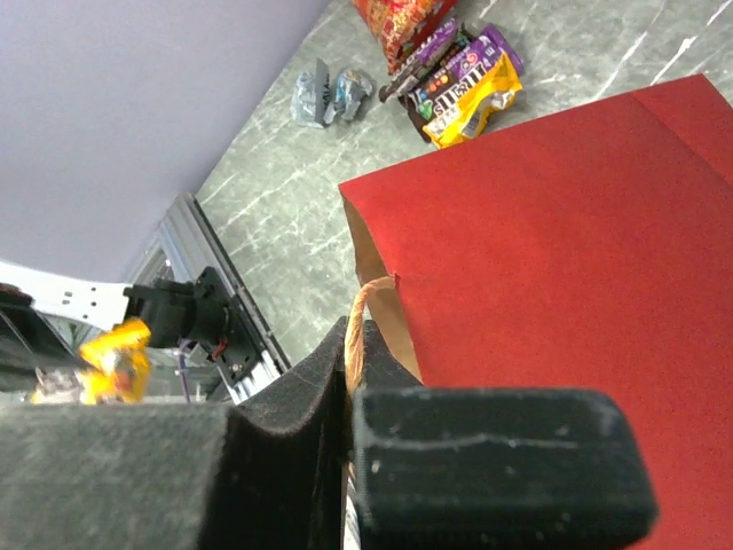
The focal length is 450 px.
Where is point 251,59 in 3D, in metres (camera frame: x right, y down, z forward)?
(-0.203, -0.349, 0.734)

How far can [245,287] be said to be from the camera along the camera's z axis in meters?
0.680

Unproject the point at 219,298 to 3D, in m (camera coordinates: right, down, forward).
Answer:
(-0.239, 0.041, 0.689)

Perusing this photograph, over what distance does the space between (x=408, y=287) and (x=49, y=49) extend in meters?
0.646

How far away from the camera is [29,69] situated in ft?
1.919

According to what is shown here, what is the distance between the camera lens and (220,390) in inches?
28.60

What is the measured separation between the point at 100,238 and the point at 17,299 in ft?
1.933

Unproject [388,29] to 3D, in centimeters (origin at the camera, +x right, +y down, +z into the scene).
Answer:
(1.7, -30.1, 55.6)

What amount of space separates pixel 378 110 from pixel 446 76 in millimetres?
118

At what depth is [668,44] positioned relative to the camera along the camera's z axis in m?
0.416

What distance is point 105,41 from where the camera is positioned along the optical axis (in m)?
0.612

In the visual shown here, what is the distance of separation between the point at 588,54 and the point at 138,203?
0.730 m

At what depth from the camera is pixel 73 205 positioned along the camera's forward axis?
733 millimetres

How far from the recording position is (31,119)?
622mm

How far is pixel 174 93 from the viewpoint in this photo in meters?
0.705

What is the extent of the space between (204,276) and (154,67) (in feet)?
1.063

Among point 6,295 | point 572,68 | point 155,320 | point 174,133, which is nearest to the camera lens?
point 6,295

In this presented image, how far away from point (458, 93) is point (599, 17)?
0.157 metres

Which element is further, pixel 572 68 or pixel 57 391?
pixel 572 68

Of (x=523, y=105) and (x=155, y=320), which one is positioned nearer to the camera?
(x=523, y=105)

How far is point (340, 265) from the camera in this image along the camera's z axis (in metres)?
0.579

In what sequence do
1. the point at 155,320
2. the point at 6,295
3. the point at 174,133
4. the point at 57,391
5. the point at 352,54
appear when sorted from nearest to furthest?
the point at 57,391, the point at 6,295, the point at 155,320, the point at 352,54, the point at 174,133

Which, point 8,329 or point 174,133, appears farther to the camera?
point 174,133
